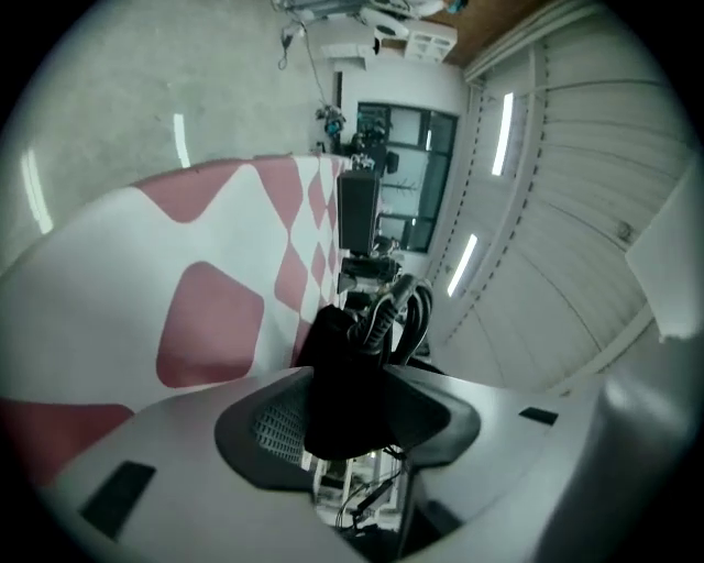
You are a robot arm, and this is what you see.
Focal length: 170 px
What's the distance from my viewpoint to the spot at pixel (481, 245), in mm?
approximately 2533 millimetres
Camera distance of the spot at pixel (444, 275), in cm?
approximately 382.0 centimetres
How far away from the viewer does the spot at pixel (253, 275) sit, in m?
approximately 0.120 metres
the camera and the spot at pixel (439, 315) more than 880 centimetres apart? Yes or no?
no
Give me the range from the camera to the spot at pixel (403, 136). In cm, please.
approximately 286.4 centimetres
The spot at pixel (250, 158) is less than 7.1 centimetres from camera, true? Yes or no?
no
